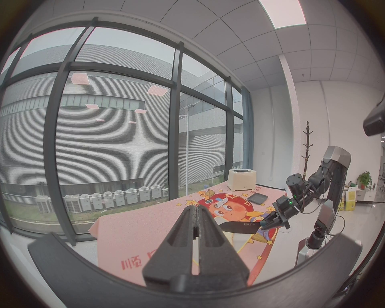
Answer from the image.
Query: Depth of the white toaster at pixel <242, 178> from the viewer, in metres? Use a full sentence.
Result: Relative to the camera, the white toaster at pixel <242, 178> sits at a depth of 0.786 m.
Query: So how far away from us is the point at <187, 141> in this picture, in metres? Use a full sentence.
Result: The camera is separated from the point at <187, 141> by 1.579 m.
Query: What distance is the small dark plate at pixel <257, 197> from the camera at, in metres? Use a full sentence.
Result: Seen from the camera, the small dark plate at pixel <257, 197> lies at a depth of 0.625 m.
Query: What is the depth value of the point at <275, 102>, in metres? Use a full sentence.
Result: From the lens, the point at <275, 102> is about 2.163 m away.
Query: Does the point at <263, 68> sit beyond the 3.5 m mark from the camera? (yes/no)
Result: no
